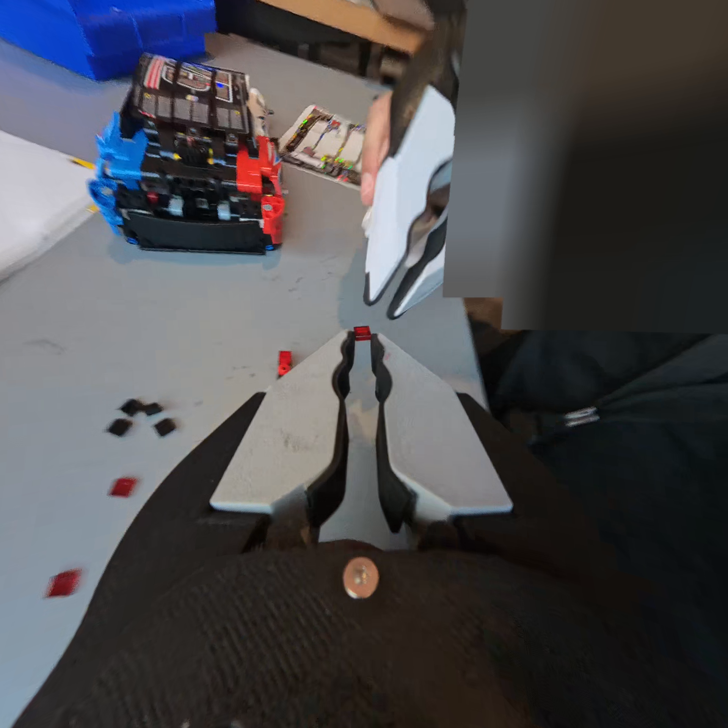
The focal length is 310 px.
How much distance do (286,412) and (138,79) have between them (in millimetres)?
284

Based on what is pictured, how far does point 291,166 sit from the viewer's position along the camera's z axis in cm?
33.1

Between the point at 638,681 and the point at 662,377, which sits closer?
the point at 638,681

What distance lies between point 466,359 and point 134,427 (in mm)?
221

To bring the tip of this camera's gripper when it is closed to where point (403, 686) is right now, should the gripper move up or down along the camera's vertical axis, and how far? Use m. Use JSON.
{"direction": "down", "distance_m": 0.057}

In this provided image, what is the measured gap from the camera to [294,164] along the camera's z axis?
1.097 ft

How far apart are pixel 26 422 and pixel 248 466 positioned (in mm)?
164

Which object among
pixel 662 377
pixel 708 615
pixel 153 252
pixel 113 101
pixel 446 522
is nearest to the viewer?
pixel 446 522

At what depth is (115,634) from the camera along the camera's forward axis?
47mm

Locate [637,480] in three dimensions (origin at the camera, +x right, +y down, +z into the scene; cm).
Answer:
(13.9, 5.9, 15.5)

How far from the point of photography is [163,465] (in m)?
0.16

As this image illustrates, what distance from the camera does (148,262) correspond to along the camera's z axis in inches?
8.72

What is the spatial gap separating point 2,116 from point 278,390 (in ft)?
1.32

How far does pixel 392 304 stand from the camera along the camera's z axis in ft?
0.49

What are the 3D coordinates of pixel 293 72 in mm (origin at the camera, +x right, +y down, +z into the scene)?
(-108, -449, 470)

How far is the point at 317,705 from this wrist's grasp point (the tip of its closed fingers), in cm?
12.8

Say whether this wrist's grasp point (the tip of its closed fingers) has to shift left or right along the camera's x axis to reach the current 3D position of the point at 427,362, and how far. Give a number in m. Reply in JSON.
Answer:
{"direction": "right", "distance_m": 0.048}

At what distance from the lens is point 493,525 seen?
0.200ft

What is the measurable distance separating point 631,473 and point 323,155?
1.332 feet

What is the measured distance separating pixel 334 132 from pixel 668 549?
0.49 metres

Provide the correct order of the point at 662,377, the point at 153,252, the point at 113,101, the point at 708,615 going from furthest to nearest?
the point at 113,101, the point at 153,252, the point at 662,377, the point at 708,615

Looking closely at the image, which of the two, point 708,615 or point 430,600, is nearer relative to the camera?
point 430,600

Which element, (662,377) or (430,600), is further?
(662,377)

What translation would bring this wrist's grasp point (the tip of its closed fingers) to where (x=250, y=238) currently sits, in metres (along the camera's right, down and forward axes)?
(-0.087, -0.082, 0.083)

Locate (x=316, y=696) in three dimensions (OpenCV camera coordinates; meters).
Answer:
(-0.006, 0.042, 0.039)

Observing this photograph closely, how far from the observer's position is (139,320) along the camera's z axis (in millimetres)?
196

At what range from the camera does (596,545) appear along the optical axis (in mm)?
58
